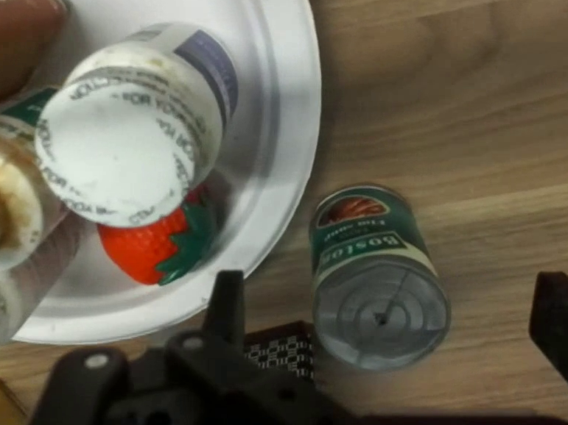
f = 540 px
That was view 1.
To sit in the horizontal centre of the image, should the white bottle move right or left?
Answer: right
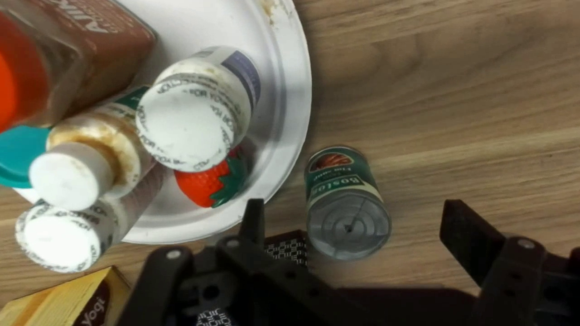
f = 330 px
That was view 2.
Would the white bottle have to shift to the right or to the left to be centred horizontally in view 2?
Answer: right
